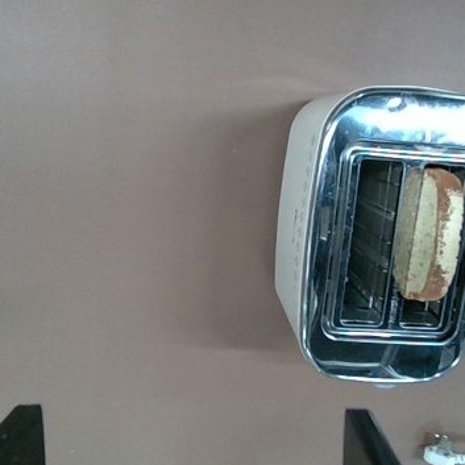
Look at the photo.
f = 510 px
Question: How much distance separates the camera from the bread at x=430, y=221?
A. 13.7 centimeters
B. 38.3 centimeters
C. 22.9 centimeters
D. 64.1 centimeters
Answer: B

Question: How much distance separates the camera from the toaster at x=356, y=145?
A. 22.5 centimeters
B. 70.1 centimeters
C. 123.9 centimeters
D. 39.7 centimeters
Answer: D

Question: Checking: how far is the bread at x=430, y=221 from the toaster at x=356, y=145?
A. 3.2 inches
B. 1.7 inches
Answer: A

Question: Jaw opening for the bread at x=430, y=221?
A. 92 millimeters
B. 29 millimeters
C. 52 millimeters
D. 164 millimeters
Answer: C

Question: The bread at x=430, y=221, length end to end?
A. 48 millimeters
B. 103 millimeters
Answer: B

